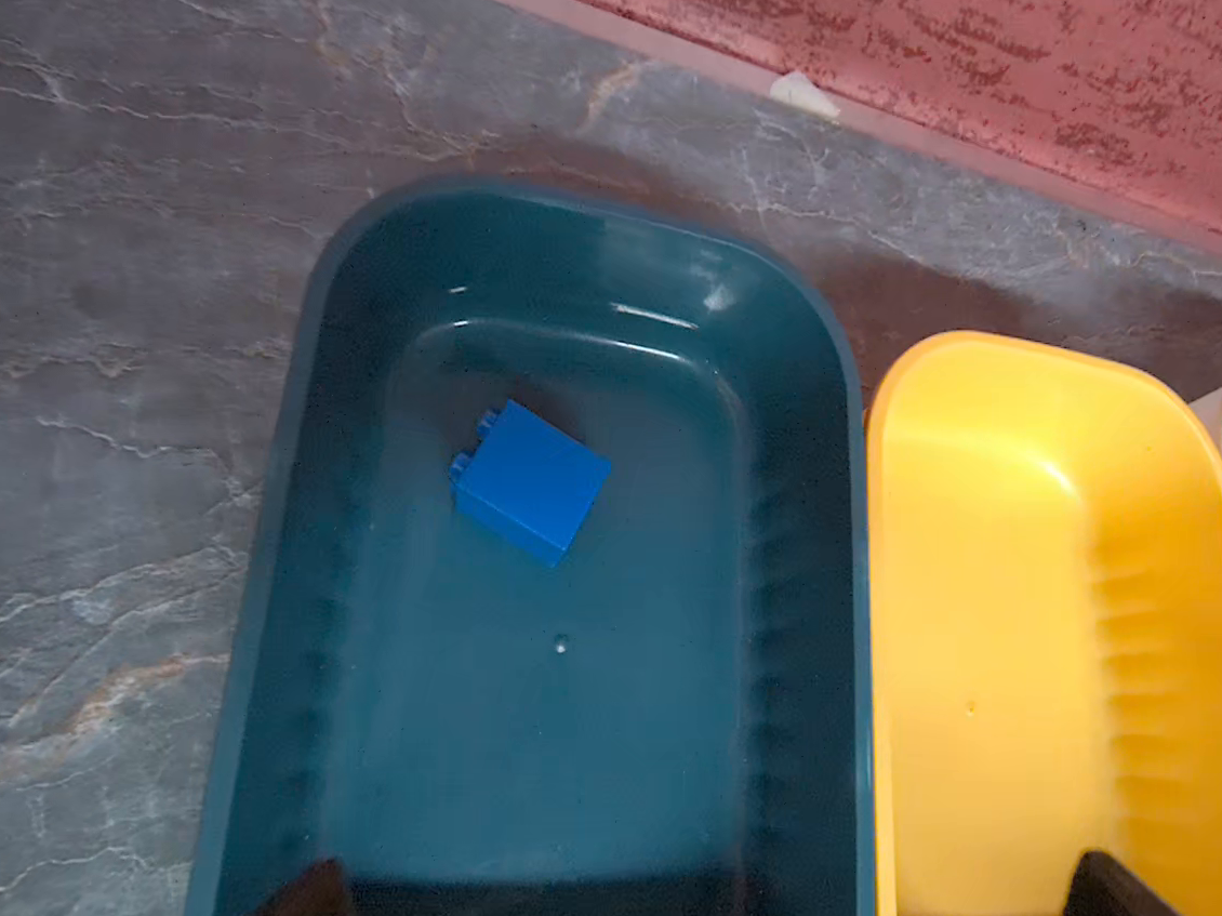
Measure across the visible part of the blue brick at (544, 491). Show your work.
Actual size: about 3.9 cm
Edge pixels: (476, 449), (585, 517)
Size in pixels = sqrt((585 - 476)^2 + (517 - 449)^2) = 128 px
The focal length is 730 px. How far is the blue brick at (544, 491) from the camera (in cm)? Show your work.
Distance = focal length * actual size / size in pixels = 730 * 3.9 / 128 = 22.2 cm
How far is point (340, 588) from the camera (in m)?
0.227
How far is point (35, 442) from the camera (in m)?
0.219
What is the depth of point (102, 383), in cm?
22.9
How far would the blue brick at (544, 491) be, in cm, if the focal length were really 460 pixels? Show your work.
Distance = focal length * actual size / size in pixels = 460 * 3.9 / 128 = 14.0 cm
